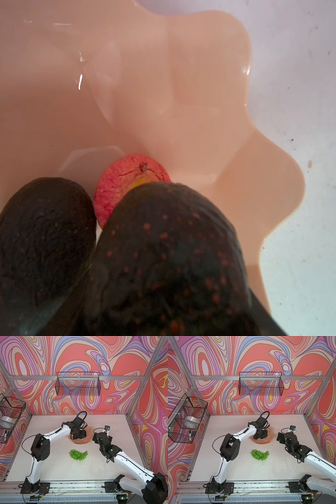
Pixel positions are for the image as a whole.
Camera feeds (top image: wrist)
### Left/right offset of the red fruit at pixel (116,186) with respect to the end effector in centimeters?
2.3 centimetres to the left

### How far is the red fruit at pixel (116,186) in front of your fingers, counting only the gripper's forward direction in centimeters?
~3.6 centimetres

### up or down in the cam view to aim at the red fruit at pixel (116,186)
Up

